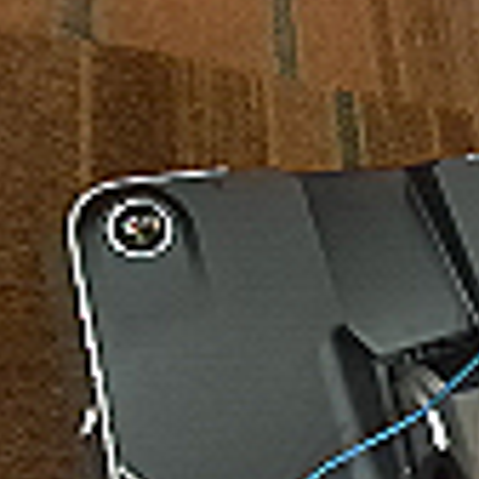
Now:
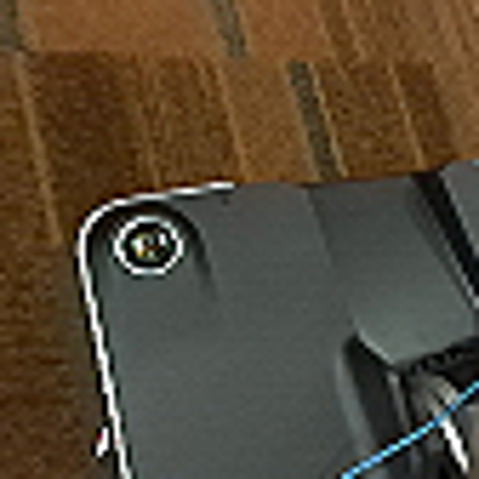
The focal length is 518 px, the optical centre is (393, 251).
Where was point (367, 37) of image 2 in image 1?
[414, 79]
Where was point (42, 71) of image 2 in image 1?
[104, 61]
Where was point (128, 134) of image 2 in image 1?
[172, 132]
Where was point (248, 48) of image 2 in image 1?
[299, 71]
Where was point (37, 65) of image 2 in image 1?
[100, 55]
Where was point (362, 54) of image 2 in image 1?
[406, 94]
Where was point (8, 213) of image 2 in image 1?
[44, 187]
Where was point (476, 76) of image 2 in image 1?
out of view
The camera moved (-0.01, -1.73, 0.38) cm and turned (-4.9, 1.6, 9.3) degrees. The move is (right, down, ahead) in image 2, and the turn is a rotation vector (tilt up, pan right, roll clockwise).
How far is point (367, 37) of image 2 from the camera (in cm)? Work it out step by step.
Match in image 1: (414, 79)
Lens distortion: small
With the camera's turn undone = (414, 79) rotated by (4.9, -1.6, -9.3) degrees = (367, 28)
Parallax in y = 28 - 37 = -9 px, too small to triangulate
Depth by eye ≈ 104.5 cm
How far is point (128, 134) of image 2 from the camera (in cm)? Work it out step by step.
Match in image 1: (172, 132)
Lens distortion: small
With the camera's turn undone = (172, 132) rotated by (4.9, -1.6, -9.3) degrees = (129, 123)
Parallax in y = 123 - 134 = -11 px
Pixels from centre = 123 - 251 = -128 px
Depth = (focal length · move down - pixels from centre · move ahead) / parallax = (518 · (-1.73) - (-128) · 0.38) / (-11) = (-896.14 - (-48.64)) / (-11) = -847.5 / (-11) = 77.0 cm
